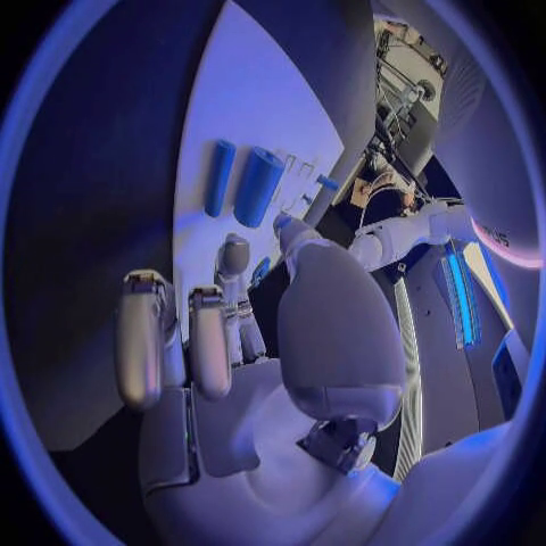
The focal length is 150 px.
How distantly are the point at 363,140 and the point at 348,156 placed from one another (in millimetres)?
130

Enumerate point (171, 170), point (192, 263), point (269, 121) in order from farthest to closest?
1. point (192, 263)
2. point (269, 121)
3. point (171, 170)

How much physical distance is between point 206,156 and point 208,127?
18mm

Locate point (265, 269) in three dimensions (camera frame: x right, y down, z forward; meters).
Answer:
(-0.012, -0.008, 0.426)

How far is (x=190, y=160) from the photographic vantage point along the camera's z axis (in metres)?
0.087

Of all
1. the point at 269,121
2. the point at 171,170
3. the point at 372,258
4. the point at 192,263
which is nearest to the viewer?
the point at 171,170

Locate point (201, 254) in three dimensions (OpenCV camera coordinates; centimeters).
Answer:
(-7.7, -1.7, 16.4)

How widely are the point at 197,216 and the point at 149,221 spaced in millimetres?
43

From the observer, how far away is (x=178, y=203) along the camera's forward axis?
100 millimetres

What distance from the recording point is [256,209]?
14.5 centimetres

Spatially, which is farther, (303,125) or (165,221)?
(303,125)

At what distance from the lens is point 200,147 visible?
0.282 feet

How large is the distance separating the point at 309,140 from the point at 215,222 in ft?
0.531

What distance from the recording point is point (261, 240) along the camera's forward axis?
0.923 feet

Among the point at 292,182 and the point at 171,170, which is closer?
the point at 171,170

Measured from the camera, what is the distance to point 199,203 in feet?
0.387

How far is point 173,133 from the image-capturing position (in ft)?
0.221

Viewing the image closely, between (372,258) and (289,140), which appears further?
(372,258)

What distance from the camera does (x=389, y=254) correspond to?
0.371 meters

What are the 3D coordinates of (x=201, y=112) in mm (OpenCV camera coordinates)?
(-42, -80, 69)

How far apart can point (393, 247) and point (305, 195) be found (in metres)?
0.311

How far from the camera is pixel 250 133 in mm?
110

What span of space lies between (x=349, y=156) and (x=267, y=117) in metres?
0.464
